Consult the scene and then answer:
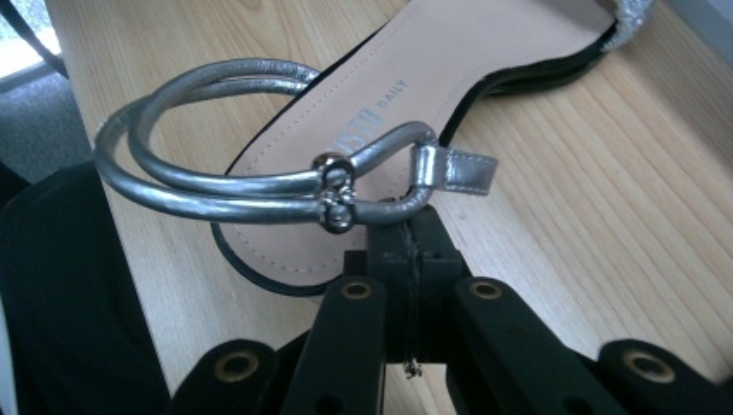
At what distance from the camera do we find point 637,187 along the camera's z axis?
161 mm

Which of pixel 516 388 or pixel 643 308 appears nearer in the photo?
pixel 516 388

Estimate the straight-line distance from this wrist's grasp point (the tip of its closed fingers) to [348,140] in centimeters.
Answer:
3.3

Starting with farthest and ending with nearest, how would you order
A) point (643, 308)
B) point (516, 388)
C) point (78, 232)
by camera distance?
point (78, 232), point (643, 308), point (516, 388)

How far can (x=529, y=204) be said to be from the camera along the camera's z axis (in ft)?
0.524

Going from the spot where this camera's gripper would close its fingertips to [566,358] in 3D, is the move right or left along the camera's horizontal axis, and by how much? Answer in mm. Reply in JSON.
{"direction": "right", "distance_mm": 20}

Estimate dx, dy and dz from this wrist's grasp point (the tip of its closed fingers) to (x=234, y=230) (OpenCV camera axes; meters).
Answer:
(-0.051, 0.001, 0.009)

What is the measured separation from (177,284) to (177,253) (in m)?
0.013

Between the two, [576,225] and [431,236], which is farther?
[576,225]

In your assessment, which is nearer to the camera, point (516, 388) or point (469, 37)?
point (516, 388)

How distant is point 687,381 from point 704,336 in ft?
0.422

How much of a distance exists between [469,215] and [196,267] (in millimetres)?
116

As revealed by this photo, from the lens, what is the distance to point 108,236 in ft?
0.777

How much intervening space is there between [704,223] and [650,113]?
5.3 cm

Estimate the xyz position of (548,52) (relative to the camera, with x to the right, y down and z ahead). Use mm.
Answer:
(79, -67, 162)

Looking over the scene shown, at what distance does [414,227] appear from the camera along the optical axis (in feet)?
0.291

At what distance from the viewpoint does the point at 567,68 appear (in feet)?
0.533

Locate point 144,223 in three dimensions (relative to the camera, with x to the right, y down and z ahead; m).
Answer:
(-0.096, 0.007, 0.162)

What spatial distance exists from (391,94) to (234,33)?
103 mm

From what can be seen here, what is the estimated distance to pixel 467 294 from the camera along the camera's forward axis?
0.069m

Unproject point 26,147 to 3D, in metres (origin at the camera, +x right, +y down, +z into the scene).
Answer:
(-0.796, -0.139, 0.877)

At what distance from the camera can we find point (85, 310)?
224 millimetres

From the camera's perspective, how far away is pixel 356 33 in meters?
0.187

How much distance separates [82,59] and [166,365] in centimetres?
15.6

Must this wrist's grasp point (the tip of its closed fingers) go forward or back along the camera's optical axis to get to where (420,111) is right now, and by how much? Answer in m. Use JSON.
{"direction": "forward", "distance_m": 0.021}

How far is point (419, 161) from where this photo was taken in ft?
0.304

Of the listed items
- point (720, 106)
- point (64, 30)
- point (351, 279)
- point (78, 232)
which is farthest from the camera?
point (78, 232)
